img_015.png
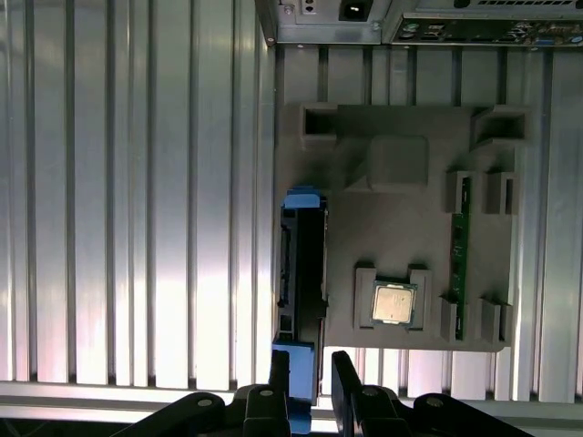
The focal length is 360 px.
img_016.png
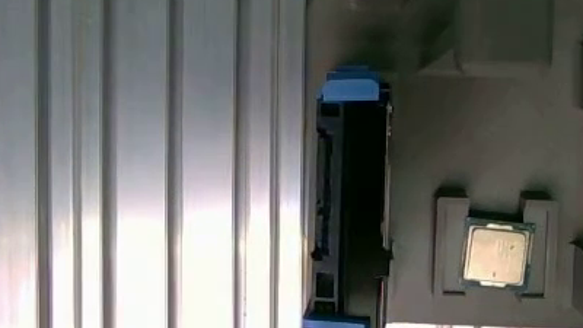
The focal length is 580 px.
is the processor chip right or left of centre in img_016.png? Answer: Right
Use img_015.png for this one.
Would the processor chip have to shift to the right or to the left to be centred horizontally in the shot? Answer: Left
